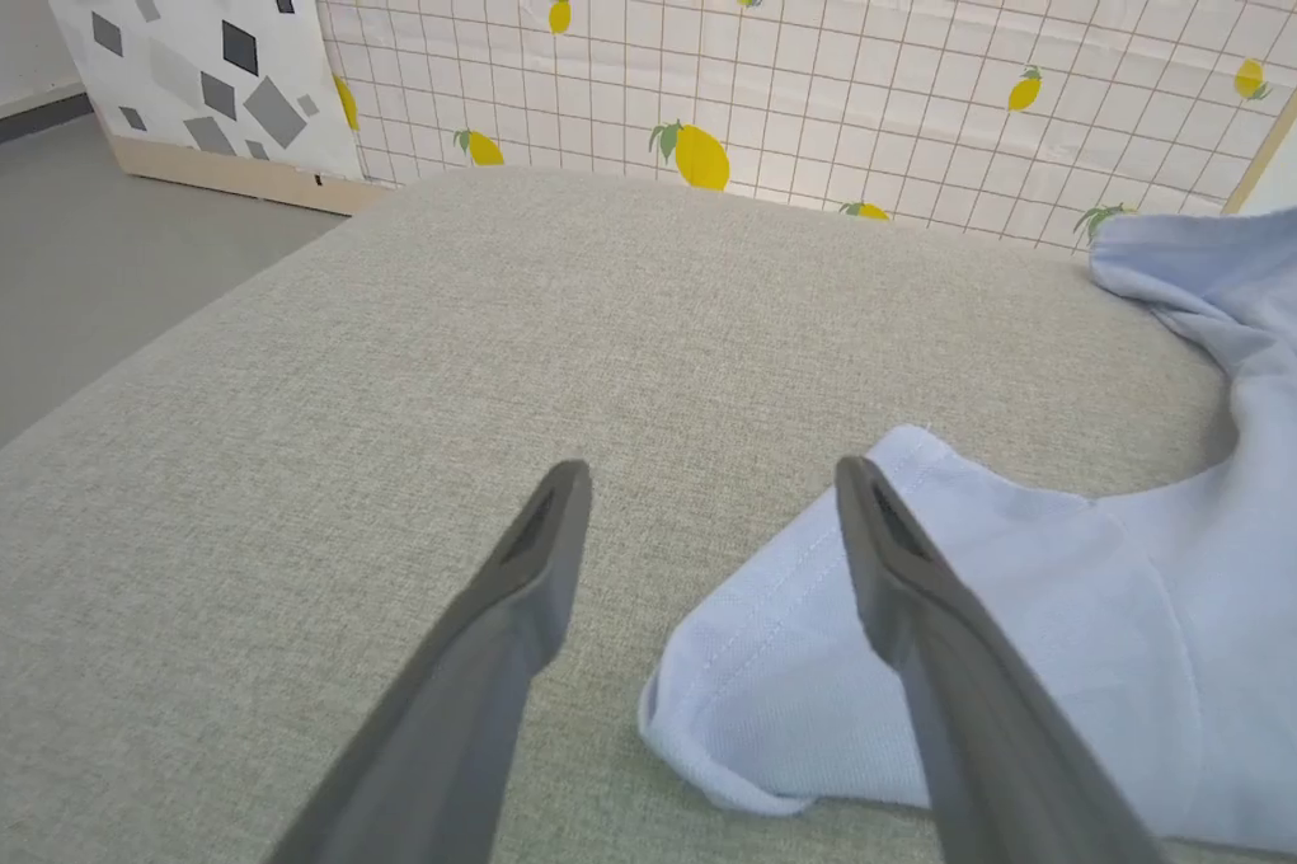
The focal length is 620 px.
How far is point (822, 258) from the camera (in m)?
0.323
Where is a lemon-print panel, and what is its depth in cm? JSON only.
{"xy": [894, 76], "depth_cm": 75.3}
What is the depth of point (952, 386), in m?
0.242
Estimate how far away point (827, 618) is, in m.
0.159
